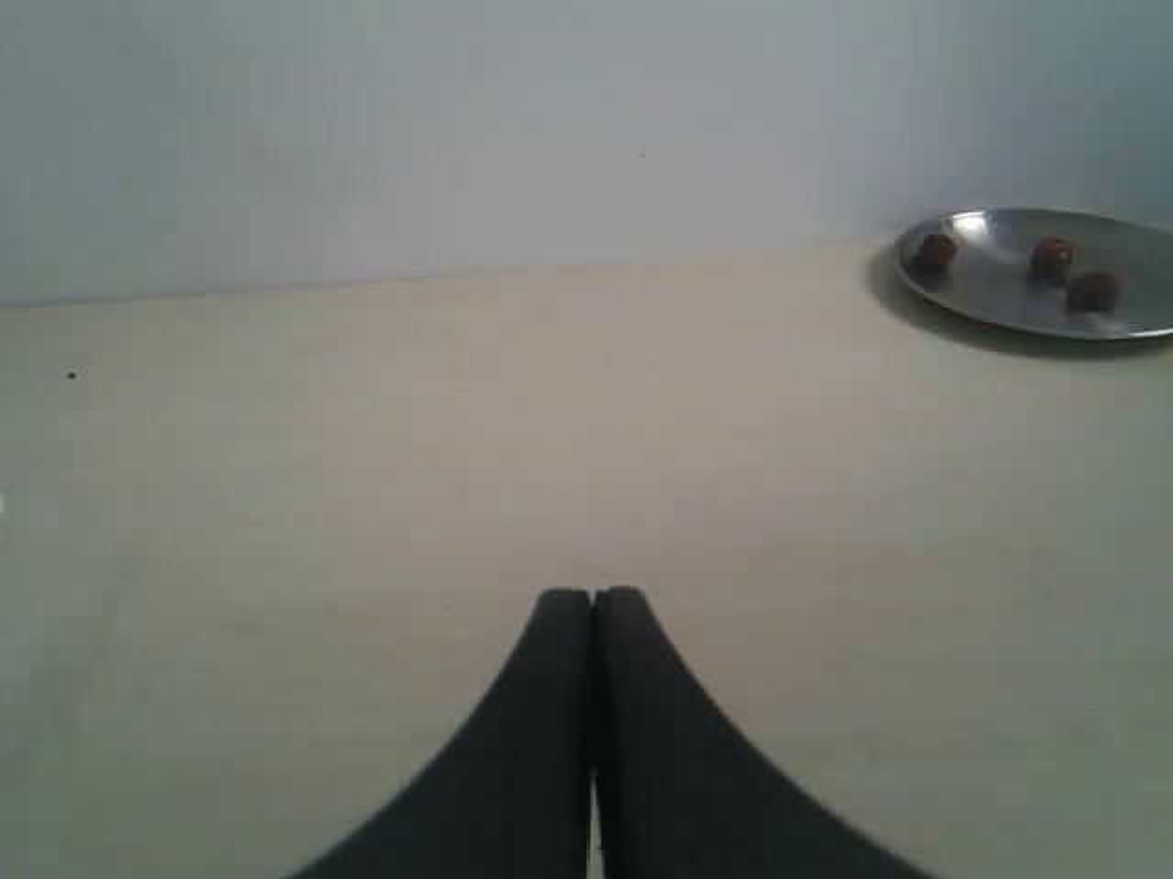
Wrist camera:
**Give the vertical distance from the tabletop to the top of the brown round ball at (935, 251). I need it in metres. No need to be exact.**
0.02

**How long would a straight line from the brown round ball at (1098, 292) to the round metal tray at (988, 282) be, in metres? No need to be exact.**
0.07

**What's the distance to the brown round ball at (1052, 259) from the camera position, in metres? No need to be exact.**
0.62

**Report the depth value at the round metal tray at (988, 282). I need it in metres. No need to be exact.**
0.61

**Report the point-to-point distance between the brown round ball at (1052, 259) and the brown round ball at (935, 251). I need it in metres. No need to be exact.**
0.07

